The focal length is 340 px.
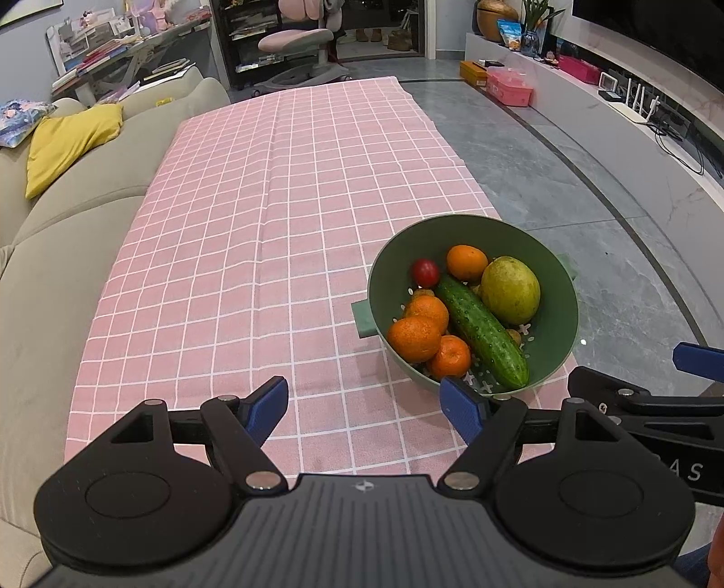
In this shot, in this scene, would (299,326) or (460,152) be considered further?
(460,152)

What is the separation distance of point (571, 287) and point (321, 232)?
321mm

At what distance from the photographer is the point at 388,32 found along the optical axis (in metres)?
2.859

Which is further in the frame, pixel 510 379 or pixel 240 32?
pixel 240 32

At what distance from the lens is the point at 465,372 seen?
29.8cm

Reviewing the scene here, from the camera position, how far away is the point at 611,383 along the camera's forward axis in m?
0.113

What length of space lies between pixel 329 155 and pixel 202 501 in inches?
24.22

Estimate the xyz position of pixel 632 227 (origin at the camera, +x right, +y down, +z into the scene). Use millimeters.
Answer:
(1056, -294, 1003)

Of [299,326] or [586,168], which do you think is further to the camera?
[586,168]

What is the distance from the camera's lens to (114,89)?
1.139m

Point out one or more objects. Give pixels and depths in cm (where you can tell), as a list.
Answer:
- cucumber [482,332]: 29.7 cm
- green strainer bowl [388,253]: 32.0 cm
- yellow cushion [67,140]
- beige sofa [67,253]
- tablecloth [271,204]: 49.7 cm
- red cherry tomato [426,272]: 35.0 cm

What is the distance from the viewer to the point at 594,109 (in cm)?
116.0

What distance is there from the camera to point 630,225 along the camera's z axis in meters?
1.012

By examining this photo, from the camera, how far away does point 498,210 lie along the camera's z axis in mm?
1076

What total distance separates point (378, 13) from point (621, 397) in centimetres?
419.7

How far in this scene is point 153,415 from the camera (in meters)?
0.078

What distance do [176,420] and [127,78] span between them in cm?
201.0

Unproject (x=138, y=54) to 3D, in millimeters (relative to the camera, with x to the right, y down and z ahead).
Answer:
(-1149, -1256, 1070)
